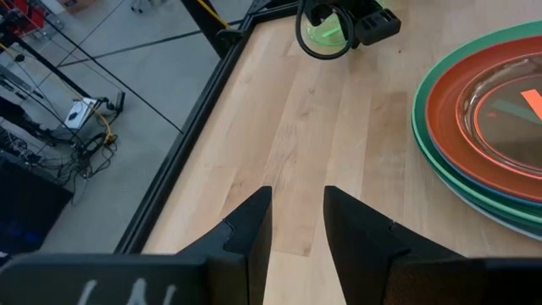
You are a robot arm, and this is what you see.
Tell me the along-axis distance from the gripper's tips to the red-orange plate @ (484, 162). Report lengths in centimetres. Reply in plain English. Approx. 12.9 cm.
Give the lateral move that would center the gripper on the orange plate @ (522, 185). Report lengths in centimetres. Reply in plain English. Should be 18.6 cm right.
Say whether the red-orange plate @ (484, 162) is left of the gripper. No
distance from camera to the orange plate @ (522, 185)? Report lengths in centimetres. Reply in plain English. Depth: 21.4 cm.
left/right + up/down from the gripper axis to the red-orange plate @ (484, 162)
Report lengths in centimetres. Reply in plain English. Move the gripper 17.8 cm right and 3.3 cm down.
